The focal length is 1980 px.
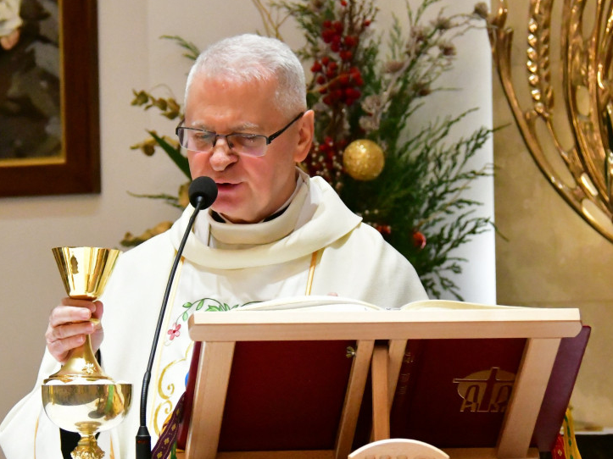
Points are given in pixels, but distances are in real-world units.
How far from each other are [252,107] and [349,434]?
224 centimetres

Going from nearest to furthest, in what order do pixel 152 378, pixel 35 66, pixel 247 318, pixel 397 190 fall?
pixel 247 318, pixel 152 378, pixel 397 190, pixel 35 66

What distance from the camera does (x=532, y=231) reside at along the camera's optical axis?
760 cm

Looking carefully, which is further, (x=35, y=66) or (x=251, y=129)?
(x=35, y=66)

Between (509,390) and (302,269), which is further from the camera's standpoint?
(302,269)

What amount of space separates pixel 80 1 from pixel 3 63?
1.56ft

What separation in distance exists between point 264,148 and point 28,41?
12.2ft

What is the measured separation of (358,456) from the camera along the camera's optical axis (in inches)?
110

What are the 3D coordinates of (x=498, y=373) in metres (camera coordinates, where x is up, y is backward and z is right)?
(-0.23, -3.19, 0.31)

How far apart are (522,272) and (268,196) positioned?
88.8 inches

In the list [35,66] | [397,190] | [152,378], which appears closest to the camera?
[152,378]

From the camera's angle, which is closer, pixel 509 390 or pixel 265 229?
pixel 509 390

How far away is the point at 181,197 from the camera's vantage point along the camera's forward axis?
777 cm

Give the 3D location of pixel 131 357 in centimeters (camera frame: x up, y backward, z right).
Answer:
(-35, -538, -47)

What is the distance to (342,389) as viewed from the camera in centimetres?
320

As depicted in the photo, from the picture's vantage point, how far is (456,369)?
10.5 ft

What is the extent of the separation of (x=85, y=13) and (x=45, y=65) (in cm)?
31

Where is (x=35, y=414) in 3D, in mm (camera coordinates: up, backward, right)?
(-428, -4567, -626)

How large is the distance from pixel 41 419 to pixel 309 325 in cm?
181

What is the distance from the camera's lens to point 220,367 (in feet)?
9.75

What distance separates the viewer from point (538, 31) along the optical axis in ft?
24.9

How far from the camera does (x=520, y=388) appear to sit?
315 cm

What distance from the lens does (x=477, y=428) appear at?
3.33 m
